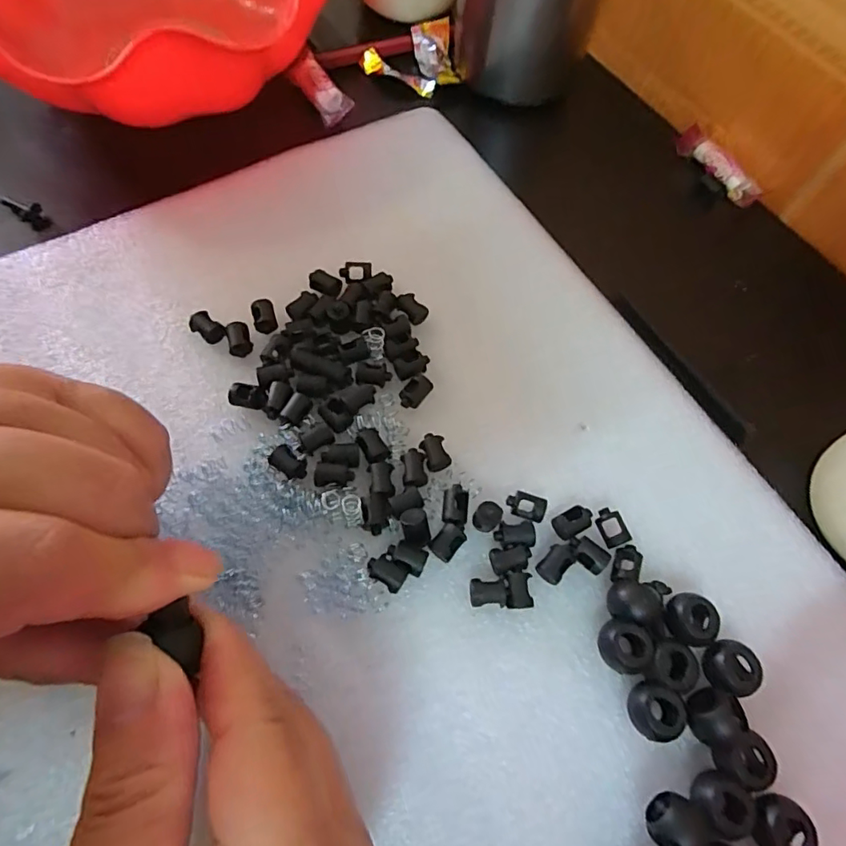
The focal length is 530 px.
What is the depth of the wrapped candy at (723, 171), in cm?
29.7
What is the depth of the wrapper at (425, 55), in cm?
31.7
